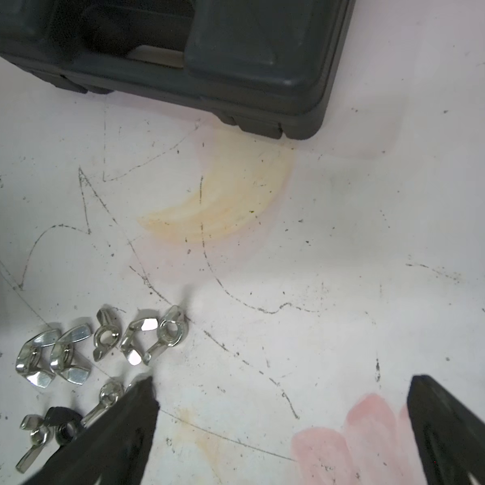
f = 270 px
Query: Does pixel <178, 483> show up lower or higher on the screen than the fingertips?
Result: lower
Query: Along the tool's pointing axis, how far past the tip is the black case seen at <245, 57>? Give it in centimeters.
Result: around 8.5 cm
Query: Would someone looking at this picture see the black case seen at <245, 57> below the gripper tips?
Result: no
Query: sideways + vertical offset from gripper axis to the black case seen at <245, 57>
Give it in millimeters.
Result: left: 17 mm, up: 101 mm
